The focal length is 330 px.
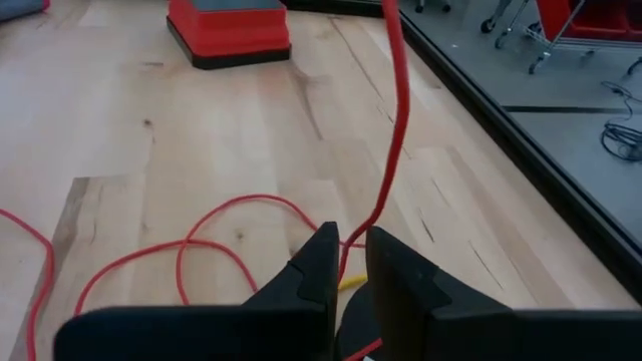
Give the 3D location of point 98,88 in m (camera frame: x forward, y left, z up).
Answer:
(0.278, 0.194, 0.081)

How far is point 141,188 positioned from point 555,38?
9.717 ft

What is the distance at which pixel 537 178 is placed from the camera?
0.29 meters

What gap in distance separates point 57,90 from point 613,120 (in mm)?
2820

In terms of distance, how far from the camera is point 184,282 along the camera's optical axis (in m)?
0.18

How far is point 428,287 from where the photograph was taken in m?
0.07

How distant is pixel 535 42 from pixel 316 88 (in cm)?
317.4

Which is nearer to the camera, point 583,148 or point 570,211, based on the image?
point 570,211

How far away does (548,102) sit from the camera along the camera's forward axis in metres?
2.13

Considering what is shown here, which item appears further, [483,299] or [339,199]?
[339,199]

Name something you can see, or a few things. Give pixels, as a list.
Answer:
- thin red cord (393, 149)

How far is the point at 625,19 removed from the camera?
237.2 centimetres

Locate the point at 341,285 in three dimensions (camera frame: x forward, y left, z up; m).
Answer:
(0.190, -0.011, -0.060)

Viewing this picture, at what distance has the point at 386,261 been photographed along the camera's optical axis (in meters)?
0.08

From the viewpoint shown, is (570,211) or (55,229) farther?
(570,211)

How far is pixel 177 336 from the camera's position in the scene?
35mm

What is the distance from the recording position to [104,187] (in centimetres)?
21.1

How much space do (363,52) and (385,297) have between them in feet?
1.28
